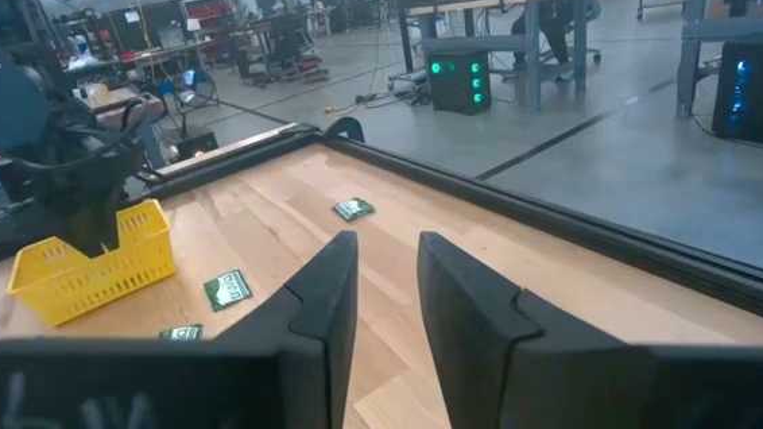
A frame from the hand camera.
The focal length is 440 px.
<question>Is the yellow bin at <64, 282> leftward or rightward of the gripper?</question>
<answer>Left</answer>
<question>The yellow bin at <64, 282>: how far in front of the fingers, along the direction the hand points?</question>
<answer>~261 mm</answer>
